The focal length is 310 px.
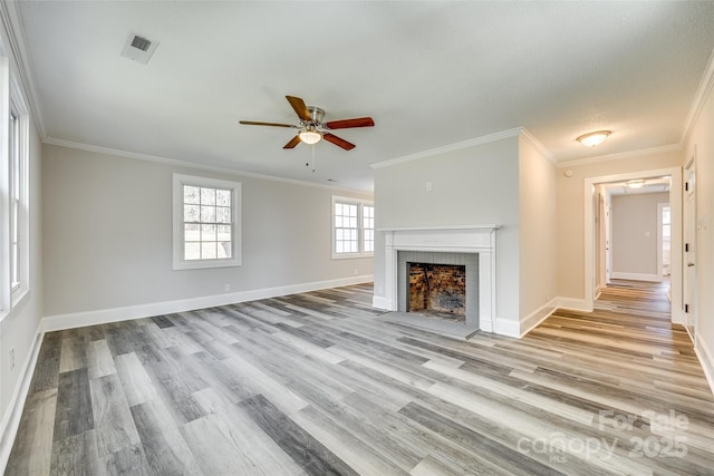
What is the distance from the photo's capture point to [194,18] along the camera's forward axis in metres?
1.87

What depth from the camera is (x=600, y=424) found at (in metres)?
1.95

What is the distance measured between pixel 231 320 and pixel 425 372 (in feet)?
9.97

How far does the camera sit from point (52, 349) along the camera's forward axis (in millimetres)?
3367

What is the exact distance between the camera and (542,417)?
79.9 inches

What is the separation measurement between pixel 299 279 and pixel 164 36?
5284 mm

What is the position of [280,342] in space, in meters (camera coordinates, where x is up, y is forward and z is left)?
(-1.21, 3.52, 0.88)

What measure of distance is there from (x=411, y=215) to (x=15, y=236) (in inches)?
172

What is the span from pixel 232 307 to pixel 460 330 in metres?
3.80

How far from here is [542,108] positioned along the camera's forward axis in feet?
10.1

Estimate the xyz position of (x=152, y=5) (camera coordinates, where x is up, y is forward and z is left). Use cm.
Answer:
(136, 178, 119)

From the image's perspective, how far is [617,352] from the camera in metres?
3.15

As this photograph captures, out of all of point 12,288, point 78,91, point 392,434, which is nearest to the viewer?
point 392,434

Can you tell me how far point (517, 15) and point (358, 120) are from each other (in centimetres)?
135

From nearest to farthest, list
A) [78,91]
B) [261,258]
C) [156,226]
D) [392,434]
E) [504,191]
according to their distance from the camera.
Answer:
[392,434], [78,91], [504,191], [156,226], [261,258]

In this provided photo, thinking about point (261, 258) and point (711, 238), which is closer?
point (711, 238)

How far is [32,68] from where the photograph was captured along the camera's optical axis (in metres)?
2.38

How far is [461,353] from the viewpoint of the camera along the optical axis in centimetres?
315

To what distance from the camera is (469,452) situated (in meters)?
1.72

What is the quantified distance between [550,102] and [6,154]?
429 centimetres

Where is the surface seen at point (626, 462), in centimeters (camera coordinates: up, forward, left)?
(-120, 163, -144)

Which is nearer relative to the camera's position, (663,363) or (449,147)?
(663,363)

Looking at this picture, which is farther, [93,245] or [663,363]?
[93,245]
